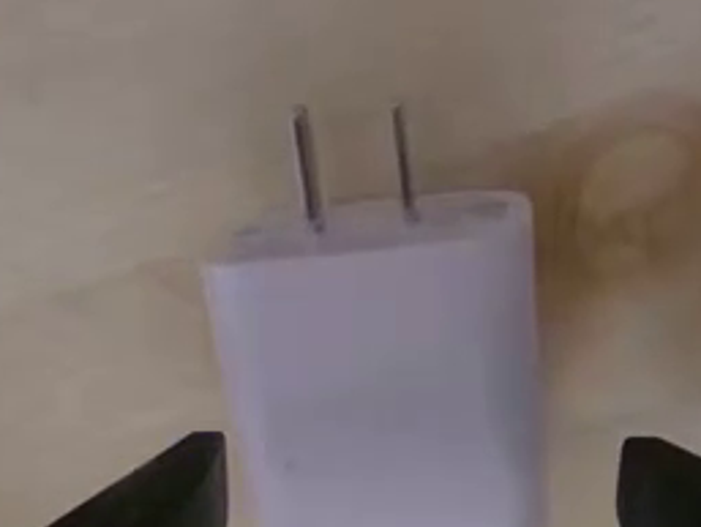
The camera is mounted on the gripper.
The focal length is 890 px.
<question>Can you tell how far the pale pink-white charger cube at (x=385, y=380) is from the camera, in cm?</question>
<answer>10.8 cm</answer>
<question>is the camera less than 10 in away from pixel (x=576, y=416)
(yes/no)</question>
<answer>yes</answer>
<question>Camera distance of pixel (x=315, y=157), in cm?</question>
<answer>12.7 cm</answer>
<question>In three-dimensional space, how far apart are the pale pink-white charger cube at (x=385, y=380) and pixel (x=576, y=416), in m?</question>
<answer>0.041 m</answer>
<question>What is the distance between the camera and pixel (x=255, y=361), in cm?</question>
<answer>10.7 cm</answer>
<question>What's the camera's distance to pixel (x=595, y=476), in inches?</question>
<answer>5.4 in</answer>
